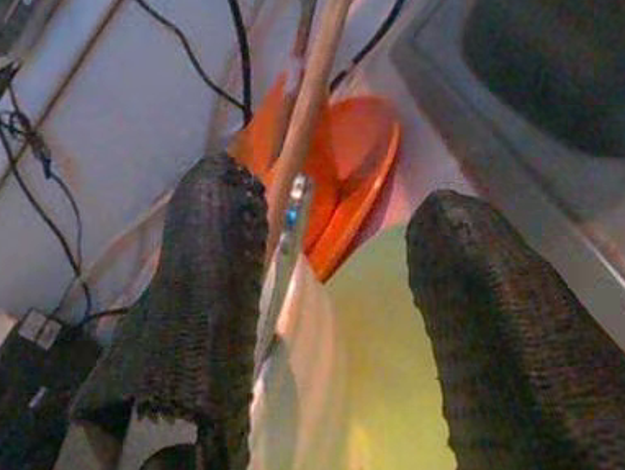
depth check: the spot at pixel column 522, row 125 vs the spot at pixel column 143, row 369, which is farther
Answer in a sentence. The spot at pixel column 522, row 125 is deeper.
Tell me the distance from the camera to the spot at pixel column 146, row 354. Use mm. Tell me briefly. About 65 millimeters.
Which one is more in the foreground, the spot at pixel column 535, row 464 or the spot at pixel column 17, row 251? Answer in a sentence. The spot at pixel column 535, row 464 is closer to the camera.
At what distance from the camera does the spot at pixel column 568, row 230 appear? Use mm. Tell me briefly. Roughly 210 millimeters from the viewpoint.
